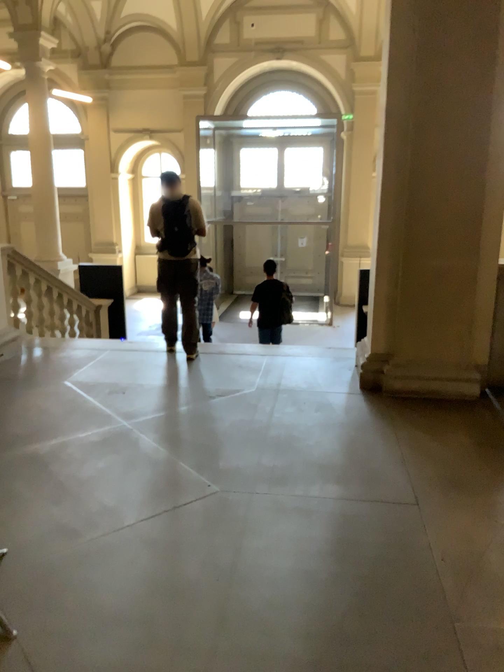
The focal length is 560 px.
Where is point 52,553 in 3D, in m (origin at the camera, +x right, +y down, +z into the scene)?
(-0.86, 0.98, 2.44)

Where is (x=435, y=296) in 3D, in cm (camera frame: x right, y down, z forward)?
(142, -25, 432)

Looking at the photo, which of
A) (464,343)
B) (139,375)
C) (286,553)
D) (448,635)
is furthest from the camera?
(139,375)

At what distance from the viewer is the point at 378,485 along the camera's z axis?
303 cm

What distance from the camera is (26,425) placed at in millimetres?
3816

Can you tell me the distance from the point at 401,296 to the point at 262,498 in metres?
2.17

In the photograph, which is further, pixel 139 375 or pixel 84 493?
pixel 139 375

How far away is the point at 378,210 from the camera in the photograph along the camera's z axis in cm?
437

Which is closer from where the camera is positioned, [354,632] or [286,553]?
[354,632]

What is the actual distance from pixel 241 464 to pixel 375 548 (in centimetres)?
102

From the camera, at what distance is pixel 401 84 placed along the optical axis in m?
4.07

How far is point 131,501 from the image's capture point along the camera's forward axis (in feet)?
9.44

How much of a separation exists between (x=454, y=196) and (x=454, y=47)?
1.02 metres

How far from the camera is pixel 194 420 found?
394 cm

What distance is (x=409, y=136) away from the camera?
4.09 metres

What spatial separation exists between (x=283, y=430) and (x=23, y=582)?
6.27 ft

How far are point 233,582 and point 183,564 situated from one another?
25 centimetres

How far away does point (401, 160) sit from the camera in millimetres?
4152

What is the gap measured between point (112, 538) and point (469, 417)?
264cm

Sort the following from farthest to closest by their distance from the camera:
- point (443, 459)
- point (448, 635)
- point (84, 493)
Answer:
point (443, 459), point (84, 493), point (448, 635)

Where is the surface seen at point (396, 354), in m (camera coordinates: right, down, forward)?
(1.17, 0.21, 4.51)

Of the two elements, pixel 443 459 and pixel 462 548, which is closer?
pixel 462 548

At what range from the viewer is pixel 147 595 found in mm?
2195
